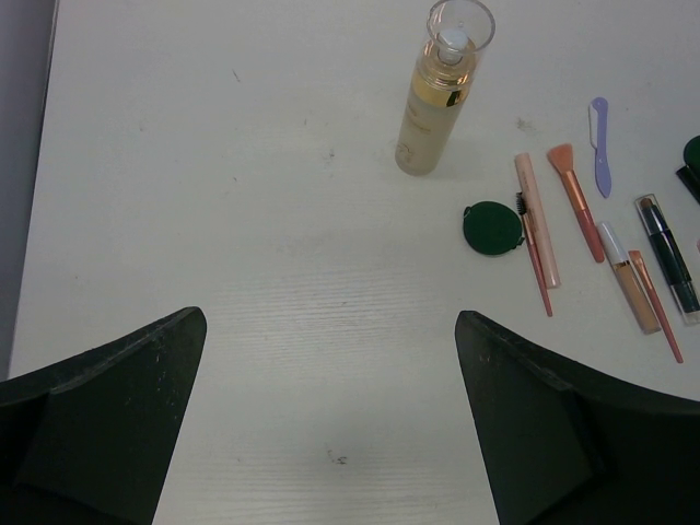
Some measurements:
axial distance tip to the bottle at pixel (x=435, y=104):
0.20 metres
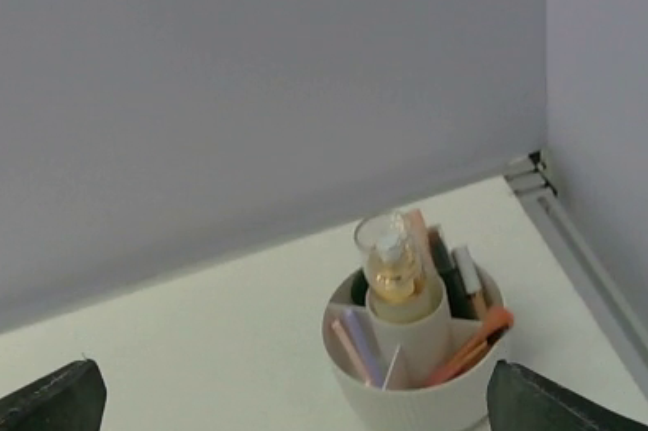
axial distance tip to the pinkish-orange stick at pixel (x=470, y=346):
0.20 metres
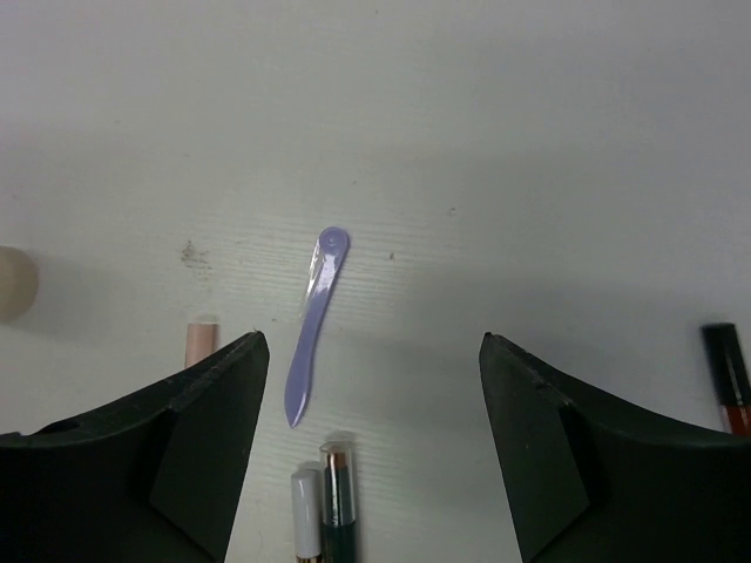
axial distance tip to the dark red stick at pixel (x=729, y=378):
0.03 metres
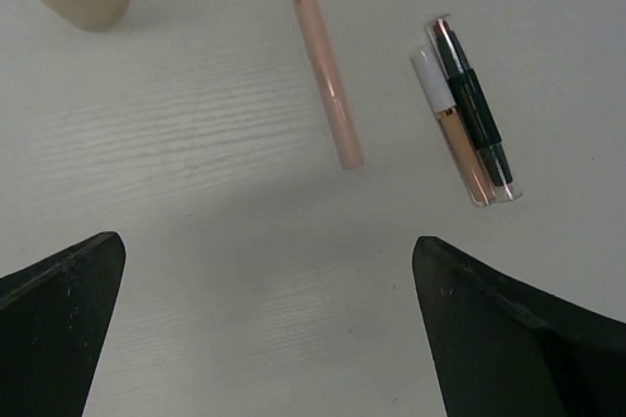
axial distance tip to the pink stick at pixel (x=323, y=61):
0.17 metres
